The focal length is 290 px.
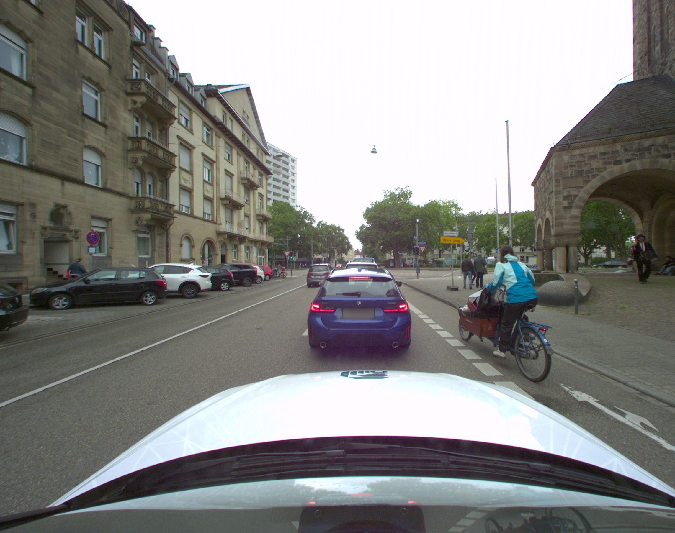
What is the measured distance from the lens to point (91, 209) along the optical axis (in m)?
16.3

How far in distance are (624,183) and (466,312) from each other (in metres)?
16.8

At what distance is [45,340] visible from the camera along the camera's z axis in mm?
7066

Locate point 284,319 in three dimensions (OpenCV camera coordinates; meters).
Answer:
(-1.44, 1.46, 8.15)

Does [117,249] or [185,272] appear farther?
[117,249]

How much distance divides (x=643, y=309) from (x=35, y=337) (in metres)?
15.0

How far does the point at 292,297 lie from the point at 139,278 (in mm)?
6471

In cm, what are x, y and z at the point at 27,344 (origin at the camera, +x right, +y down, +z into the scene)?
(-664, 165, 677)

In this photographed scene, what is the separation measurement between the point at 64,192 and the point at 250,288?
10.3 metres

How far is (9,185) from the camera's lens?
12.8 meters

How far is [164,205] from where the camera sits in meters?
20.4

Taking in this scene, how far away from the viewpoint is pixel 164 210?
20.5m

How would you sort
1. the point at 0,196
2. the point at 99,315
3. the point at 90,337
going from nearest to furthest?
the point at 90,337 < the point at 99,315 < the point at 0,196

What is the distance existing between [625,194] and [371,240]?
6136 cm

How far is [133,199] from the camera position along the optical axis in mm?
18807

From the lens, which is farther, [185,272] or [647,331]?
[185,272]

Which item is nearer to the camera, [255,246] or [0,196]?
[0,196]

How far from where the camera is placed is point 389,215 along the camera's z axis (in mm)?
68393

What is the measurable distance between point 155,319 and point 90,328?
148 centimetres

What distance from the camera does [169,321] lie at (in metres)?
9.01

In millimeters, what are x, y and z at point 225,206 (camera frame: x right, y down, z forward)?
(-11818, -6353, 31495)

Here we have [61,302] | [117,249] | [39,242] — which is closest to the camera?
[61,302]

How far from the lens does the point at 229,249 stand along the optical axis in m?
32.4
